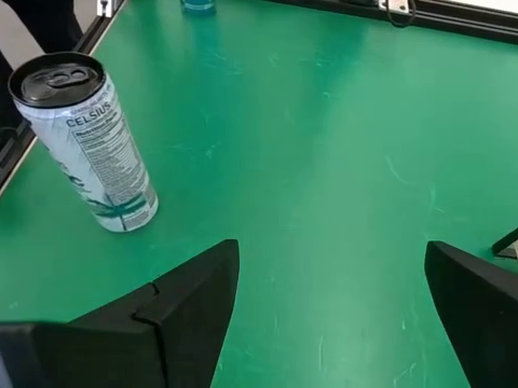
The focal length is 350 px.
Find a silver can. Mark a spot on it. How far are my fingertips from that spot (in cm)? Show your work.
Where the fingertips would meet: pixel (335, 255), depth ≈ 10.9 cm
Silver can: pixel (85, 140), depth ≈ 22.9 cm
Ahead = object depth − fingertip depth = 22.9 − 10.9 = 12.0 cm
Right of the fingertips ≈ -15.3 cm
Down from the fingertips ≈ -5.5 cm
Straight-line distance = √(ahead² + right² + down²) = √(12.0² + (-15.3)² + (-5.5)²) = 20.2 cm
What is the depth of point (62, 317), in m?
0.286
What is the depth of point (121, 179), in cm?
27.4
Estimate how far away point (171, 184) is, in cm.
36.7
